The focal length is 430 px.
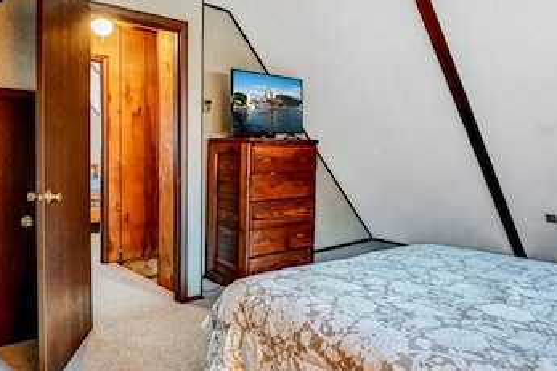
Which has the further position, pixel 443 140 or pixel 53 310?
pixel 443 140

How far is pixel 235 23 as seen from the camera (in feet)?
13.4

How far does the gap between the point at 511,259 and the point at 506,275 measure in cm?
43

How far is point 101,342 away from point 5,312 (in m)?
0.65

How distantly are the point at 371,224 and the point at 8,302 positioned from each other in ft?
12.7

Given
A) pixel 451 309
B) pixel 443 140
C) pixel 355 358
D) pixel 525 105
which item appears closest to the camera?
pixel 355 358

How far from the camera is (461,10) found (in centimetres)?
278

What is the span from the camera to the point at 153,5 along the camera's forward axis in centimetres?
306

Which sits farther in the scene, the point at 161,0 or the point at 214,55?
the point at 214,55

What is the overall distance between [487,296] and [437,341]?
0.66 m

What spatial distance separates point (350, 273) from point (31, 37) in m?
2.39

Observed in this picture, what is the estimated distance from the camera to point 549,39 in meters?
2.70

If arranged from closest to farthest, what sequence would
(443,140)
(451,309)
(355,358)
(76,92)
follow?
(355,358)
(451,309)
(76,92)
(443,140)

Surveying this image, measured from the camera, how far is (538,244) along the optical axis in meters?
4.02

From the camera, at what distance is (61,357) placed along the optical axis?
2.32 metres

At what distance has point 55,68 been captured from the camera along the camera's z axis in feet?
6.73

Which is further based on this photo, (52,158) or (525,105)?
(525,105)

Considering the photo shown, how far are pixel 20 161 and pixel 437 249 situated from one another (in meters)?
2.71

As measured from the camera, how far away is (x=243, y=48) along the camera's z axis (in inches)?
165

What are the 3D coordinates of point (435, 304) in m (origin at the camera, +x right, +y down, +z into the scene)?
(0.59, 0.45, 1.94)

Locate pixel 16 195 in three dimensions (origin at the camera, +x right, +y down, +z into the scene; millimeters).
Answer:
(-1699, 72, 2532)

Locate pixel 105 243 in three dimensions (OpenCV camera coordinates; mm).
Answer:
(-1850, 608, 4374)

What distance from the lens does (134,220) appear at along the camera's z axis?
450 centimetres
